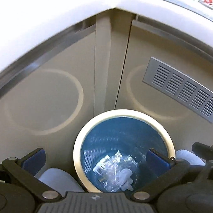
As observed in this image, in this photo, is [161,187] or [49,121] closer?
[161,187]

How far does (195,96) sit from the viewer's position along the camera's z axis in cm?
32.6

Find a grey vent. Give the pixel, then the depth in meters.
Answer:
(185,88), 0.331 meters

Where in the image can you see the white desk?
[3,37]

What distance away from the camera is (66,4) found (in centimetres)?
18.3

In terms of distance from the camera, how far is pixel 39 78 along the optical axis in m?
0.22

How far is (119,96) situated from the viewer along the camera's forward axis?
49.8 cm

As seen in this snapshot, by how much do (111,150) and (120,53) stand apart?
1.135ft

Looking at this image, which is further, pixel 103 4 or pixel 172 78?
pixel 172 78

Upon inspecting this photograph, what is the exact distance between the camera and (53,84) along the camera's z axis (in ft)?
0.85

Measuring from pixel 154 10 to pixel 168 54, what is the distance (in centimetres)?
10.2

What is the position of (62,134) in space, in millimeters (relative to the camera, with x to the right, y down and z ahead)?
(-112, 71, 378)

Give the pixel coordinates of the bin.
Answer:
[78,139]

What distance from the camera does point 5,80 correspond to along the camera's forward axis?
6.46 inches

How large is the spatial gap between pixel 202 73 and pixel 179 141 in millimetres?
270

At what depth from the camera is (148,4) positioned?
23.3 centimetres

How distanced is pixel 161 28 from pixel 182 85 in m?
0.14

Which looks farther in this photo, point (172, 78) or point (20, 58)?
point (172, 78)

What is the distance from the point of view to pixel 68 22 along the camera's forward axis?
19.9 centimetres

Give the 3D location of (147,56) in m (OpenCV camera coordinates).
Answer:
(0.096, -0.115, 0.336)
